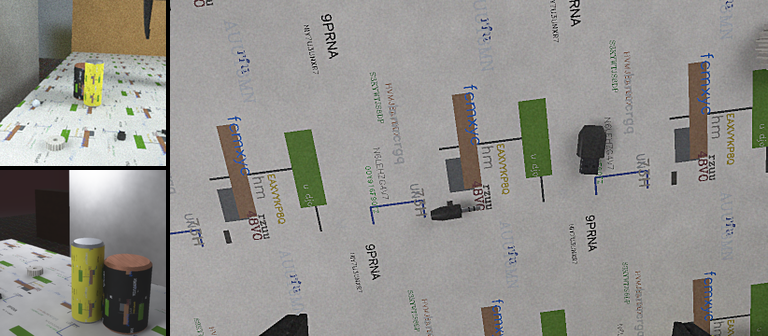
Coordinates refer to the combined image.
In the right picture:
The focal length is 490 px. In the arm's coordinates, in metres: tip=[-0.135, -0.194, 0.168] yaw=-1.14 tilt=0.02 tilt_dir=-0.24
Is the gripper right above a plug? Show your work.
Plug: pixel (452, 211)
Where the gripper would land: (469, 161)
Offset right in the picture ≈ -0.011 m
Offset up in the picture ≈ -0.033 m
Picture right, in the arm's axes = (cos(yaw), sin(yaw)) = (cos(-1.14), sin(-1.14)) = (0.418, -0.909)
Picture up, in the arm's axes = (-sin(yaw), cos(yaw)) = (0.909, 0.418)
Move = offset right × picture right + offset up × picture up = -0.011 × (0.418, -0.909) + (-0.033) × (0.909, 0.418) = (-0.035, -0.004) m
Goal = tip + move = (-0.135, -0.194) + (-0.035, -0.004) = (-0.170, -0.198) m
Distance to move = √((-0.035)² + (-0.004)²) = 0.035 m
Lined up (within 0.02 m)? 0.035 ≥ 0.02, so no
